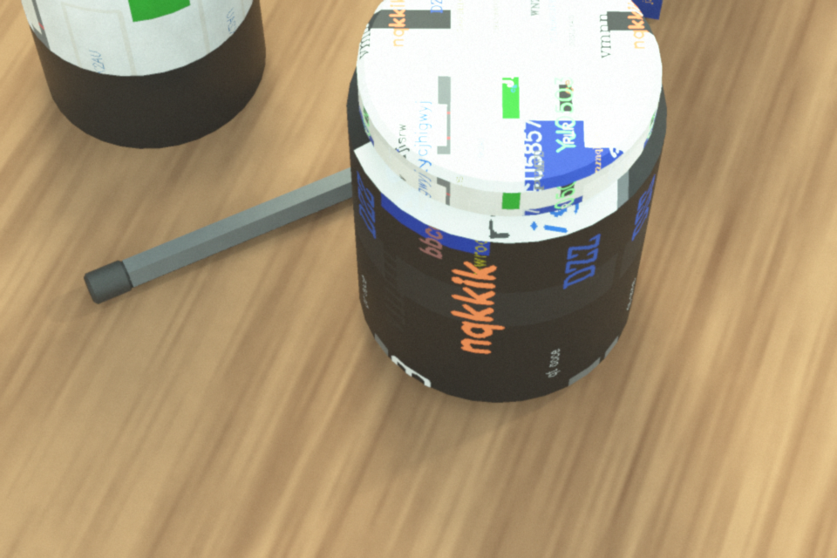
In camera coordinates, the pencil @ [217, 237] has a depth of 552 millimetres.
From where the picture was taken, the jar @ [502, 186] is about 433 millimetres away.
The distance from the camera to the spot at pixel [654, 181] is 472 millimetres.
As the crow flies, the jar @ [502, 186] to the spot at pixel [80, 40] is 169 millimetres.
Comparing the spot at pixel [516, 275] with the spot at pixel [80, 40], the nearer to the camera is the spot at pixel [516, 275].
